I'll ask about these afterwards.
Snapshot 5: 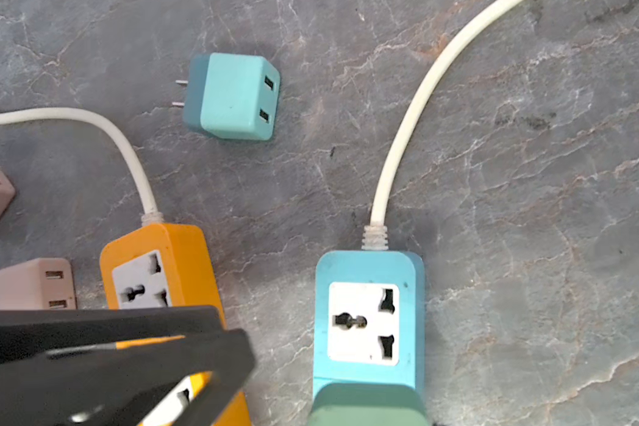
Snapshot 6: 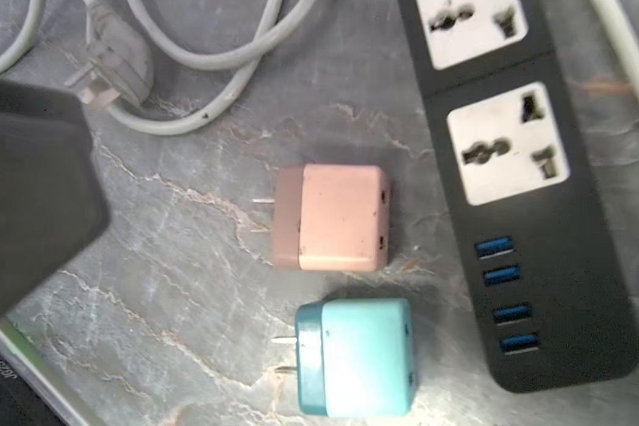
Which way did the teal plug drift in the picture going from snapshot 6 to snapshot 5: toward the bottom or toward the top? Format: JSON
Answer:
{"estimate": "toward the top"}
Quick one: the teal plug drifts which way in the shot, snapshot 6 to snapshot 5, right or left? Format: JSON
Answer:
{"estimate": "left"}
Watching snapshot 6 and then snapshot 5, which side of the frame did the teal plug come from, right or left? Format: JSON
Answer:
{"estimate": "right"}
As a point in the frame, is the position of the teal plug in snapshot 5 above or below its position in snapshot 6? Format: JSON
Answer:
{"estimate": "above"}
